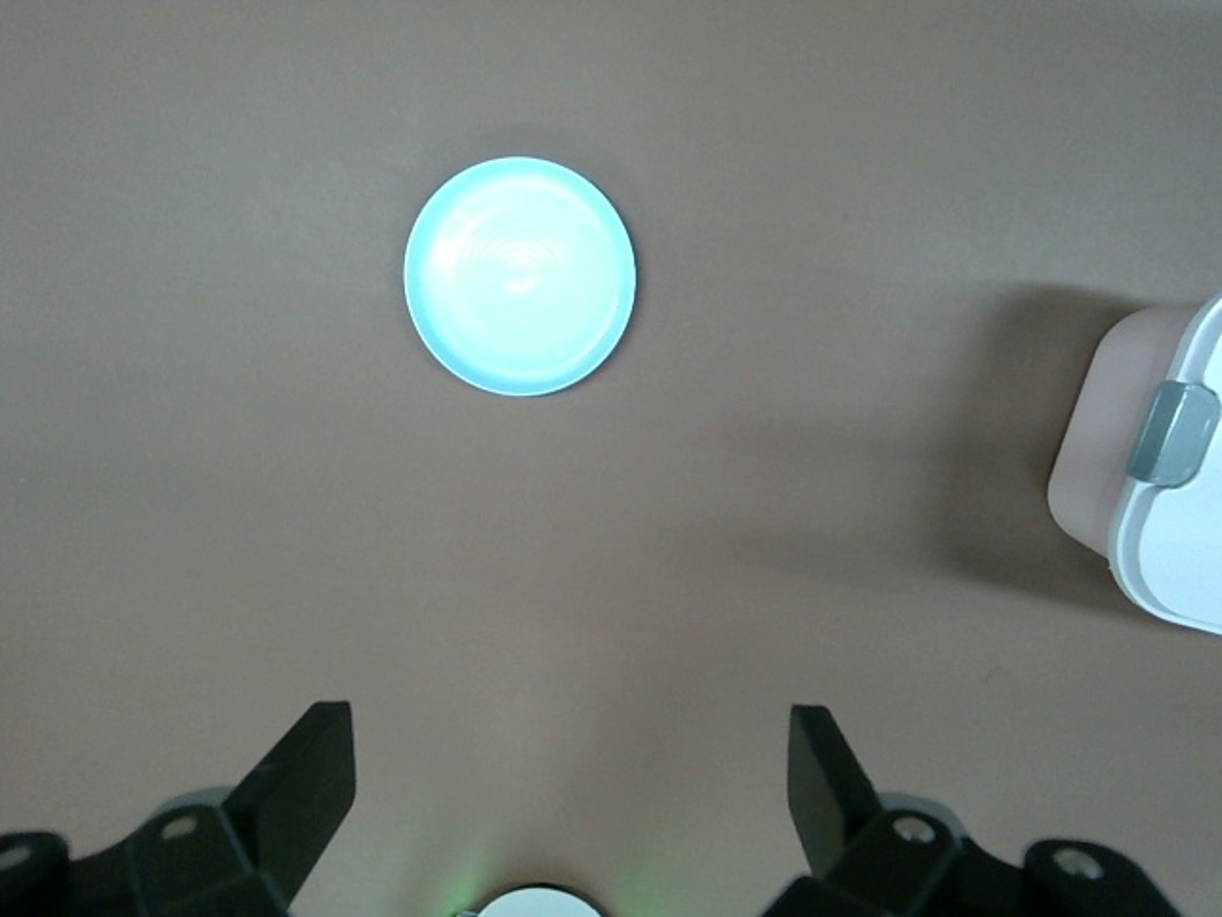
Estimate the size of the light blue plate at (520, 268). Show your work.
True size ≈ 18.3 cm
Opposite edges: (520, 159), (520, 394)
Apparent size = 394 − 159 = 235 px
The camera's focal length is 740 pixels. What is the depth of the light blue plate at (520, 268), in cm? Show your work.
Distance from the camera = focal length × true size / apparent size = 740 × 18.3 / 235 = 57.6 cm
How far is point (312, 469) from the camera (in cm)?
64.2
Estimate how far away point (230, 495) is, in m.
0.649
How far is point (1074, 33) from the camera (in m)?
0.557
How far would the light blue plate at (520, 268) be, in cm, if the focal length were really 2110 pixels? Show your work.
Distance from the camera = focal length × true size / apparent size = 2110 × 18.3 / 235 = 164.3 cm
